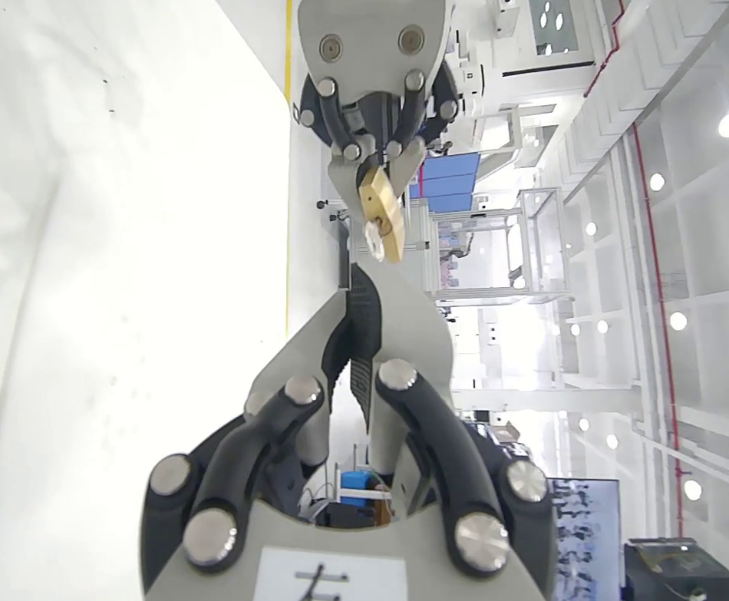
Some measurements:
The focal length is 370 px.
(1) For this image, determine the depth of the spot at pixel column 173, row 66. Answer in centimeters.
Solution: 34.2 centimeters
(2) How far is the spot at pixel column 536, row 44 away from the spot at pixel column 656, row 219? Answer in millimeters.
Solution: 3281 millimeters
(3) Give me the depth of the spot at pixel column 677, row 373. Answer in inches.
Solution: 185.1 inches
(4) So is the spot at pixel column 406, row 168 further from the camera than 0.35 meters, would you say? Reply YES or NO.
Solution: NO
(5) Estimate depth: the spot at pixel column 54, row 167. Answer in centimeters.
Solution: 22.8 centimeters
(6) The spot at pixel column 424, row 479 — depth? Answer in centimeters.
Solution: 7.7 centimeters
